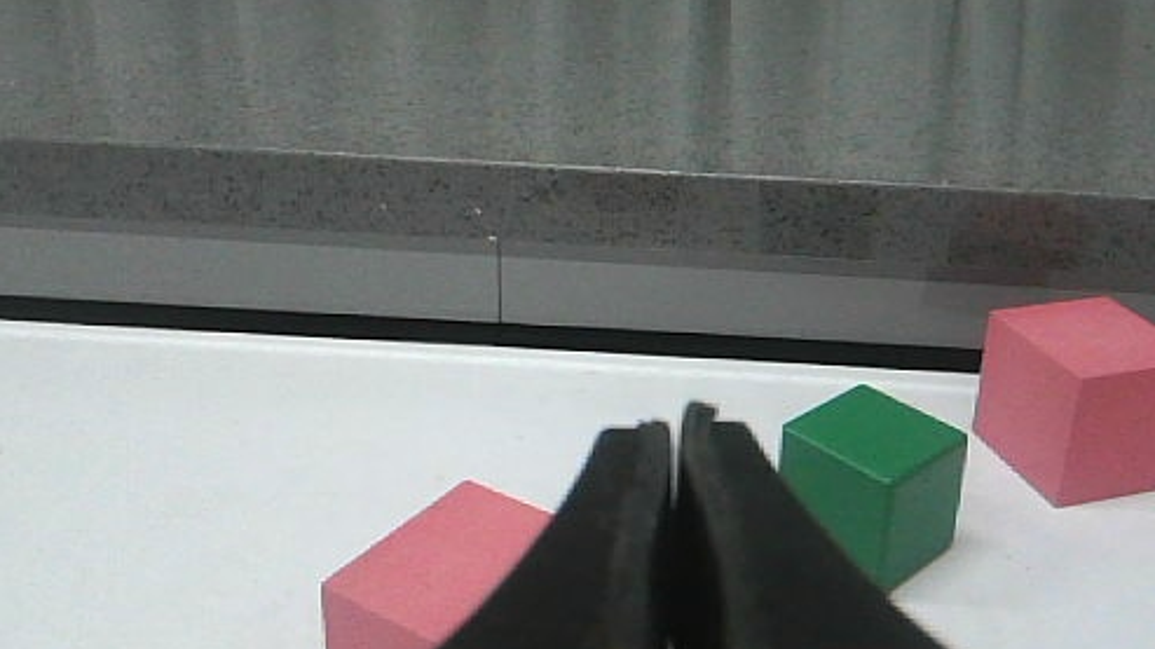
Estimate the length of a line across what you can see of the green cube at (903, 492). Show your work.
True span ≈ 6.9 cm
Edge pixels: (827, 404), (950, 545)
Span in the image = √((950 − 827)² + (545 − 404)²) = 187 px
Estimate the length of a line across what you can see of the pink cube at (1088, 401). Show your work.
True span ≈ 9.0 cm
Edge pixels: (1076, 502), (1102, 298)
Span in the image = √((1102 − 1076)² + (502 − 298)²) = 206 px
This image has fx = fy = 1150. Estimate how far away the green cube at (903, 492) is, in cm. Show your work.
Depth = focal length × true span / span in the image = 1150 × 6.9 / 187 = 42.4 cm
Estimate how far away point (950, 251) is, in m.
0.536
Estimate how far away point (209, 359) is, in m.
0.546
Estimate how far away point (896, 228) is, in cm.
53.2
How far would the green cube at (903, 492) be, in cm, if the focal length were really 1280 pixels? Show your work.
Depth = focal length × true span / span in the image = 1280 × 6.9 / 187 = 47.2 cm
